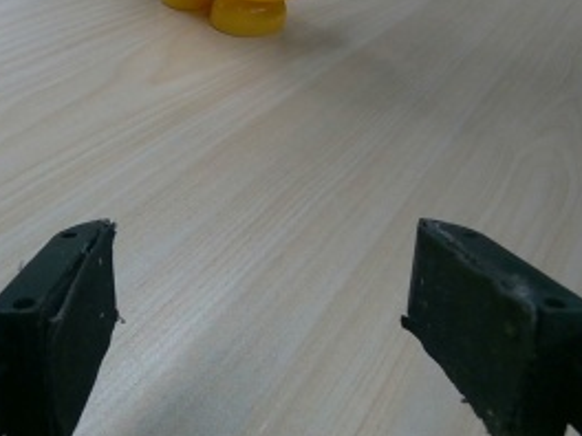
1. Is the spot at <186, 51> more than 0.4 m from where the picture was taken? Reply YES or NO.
NO
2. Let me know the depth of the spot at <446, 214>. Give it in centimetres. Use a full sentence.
The distance between the lens and the spot at <446, 214> is 22.4 cm.
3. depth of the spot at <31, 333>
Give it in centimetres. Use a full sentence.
The camera is separated from the spot at <31, 333> by 6.1 cm.
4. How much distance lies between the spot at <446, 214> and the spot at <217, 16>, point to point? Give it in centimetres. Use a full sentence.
From the spot at <446, 214> to the spot at <217, 16> it is 17.5 cm.
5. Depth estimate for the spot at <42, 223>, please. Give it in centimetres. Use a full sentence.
From the viewpoint of this photo, the spot at <42, 223> is 15.3 cm away.
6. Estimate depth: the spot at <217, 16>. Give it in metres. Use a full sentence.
Measured from the camera, the spot at <217, 16> is 0.282 m away.
